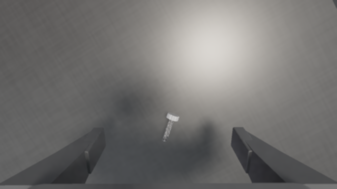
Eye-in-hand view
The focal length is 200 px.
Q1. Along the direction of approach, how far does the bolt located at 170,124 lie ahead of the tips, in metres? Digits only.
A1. 0.066

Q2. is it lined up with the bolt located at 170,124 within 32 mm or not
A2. Yes.

